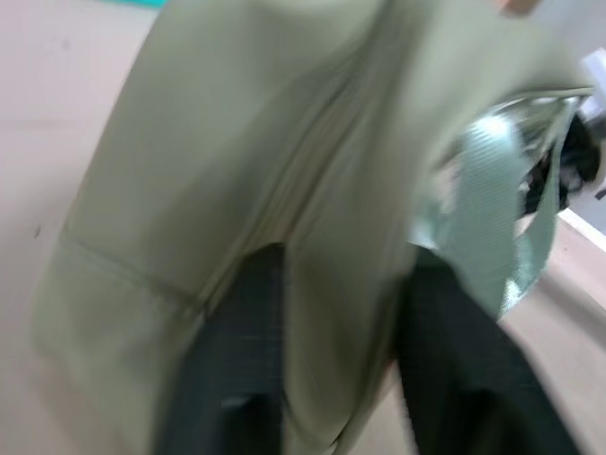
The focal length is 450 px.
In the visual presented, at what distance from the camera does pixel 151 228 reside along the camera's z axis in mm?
105

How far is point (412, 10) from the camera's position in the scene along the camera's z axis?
0.096 metres

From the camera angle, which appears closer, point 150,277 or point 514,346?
point 514,346

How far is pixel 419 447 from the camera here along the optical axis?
2.85 inches

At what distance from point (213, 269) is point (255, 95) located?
4.1 centimetres

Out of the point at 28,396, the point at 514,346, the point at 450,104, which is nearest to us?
the point at 514,346

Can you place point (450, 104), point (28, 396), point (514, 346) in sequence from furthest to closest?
point (28, 396) → point (450, 104) → point (514, 346)

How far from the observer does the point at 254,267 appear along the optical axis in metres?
0.089

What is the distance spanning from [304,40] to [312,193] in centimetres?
3.3

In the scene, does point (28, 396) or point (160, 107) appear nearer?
point (160, 107)

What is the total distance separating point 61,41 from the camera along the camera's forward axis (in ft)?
1.061

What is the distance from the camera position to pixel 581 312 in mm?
420

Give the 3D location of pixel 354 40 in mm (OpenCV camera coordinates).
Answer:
(11, -40, 96)

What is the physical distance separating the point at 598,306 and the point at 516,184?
432 millimetres

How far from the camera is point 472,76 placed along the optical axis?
0.093 meters

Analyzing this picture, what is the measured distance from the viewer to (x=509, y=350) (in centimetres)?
6.8

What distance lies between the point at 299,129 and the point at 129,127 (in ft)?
0.127

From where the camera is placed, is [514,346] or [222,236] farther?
[222,236]

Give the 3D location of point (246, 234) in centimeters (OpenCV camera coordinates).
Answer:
(-1.3, 0.1, 10.5)

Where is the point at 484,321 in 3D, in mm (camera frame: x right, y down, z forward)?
(29, 15, 71)

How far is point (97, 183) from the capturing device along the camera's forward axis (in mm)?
104

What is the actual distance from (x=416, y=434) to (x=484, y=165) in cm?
6.3

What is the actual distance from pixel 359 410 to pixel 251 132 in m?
0.064
